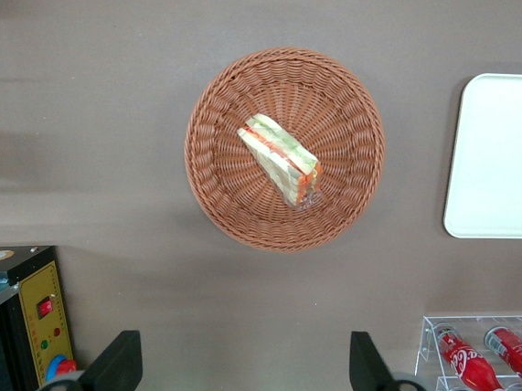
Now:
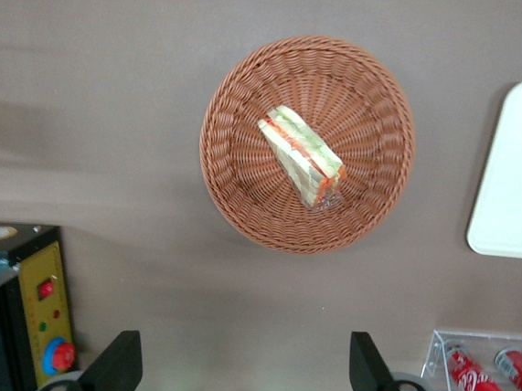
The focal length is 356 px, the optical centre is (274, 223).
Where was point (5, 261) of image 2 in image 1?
[5, 281]
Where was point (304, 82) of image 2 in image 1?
[278, 91]
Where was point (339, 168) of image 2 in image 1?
[315, 165]
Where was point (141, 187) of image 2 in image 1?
[131, 202]
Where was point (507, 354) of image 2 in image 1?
[495, 333]
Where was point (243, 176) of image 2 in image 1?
[228, 183]
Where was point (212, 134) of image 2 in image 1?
[195, 145]
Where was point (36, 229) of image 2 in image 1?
[32, 250]
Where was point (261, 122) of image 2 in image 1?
[241, 131]
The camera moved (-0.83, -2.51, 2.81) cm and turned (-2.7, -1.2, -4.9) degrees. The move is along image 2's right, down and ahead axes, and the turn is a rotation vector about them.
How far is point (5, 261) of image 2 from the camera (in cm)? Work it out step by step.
Same point in image 1: (5, 281)
Lens distortion: small
With the camera's turn undone = (5, 281) rotated by (2.7, 1.2, 4.9) degrees = (15, 241)
Disparity in y = 241 - 261 = -20 px
Pixels from centre = 241 - 223 = 18 px
Depth = (focal length * move down - pixels from centre * move ahead) / disparity = (356 * (-2.51) - 18 * 2.81) / (-20) = (-893.56 - 50.58) / (-20) = -944.14 / (-20) = 47.2 cm
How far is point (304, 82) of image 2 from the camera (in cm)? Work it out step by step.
Same point in image 1: (278, 91)
Lens distortion: small
With the camera's turn undone = (278, 91) rotated by (2.7, 1.2, 4.9) degrees = (298, 73)
Disparity in y = 73 - 82 = -9 px, too small to triangulate
Depth: about 49.8 cm
